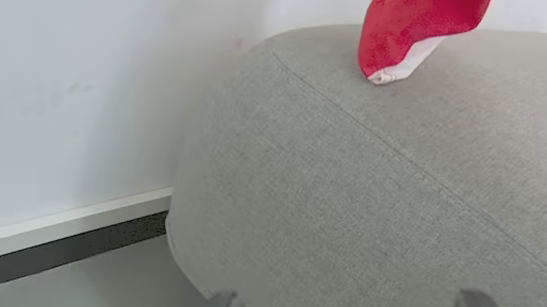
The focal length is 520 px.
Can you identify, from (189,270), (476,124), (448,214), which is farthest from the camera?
(189,270)

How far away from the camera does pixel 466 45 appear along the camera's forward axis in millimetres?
496

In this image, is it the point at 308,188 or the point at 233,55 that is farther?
the point at 233,55

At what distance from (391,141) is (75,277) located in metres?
0.41

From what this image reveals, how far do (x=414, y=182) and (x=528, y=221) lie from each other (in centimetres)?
7.7

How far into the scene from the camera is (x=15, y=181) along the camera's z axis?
0.52 metres

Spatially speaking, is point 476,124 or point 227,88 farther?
point 227,88

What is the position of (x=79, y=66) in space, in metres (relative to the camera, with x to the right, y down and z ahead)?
(-0.170, -0.074, 0.503)

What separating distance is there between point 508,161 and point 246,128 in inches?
7.70

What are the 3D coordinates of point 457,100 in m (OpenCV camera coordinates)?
(0.138, -0.040, 0.393)

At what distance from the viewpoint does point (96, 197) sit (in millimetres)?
597

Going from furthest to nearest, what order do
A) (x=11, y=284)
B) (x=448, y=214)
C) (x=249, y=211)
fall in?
(x=11, y=284) > (x=249, y=211) > (x=448, y=214)

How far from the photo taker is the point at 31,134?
50.6 centimetres

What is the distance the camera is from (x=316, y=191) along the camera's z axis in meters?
0.37

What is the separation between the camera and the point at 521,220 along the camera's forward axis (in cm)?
31.0

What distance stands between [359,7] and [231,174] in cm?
38.7

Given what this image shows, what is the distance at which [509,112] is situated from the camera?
15.44 inches

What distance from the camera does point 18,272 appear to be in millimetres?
569

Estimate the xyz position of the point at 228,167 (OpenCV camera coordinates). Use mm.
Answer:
(-36, 12, 431)

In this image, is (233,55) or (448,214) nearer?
(448,214)

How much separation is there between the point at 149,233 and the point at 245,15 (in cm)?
28.9

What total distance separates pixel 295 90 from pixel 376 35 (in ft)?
0.23

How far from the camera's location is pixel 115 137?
572mm
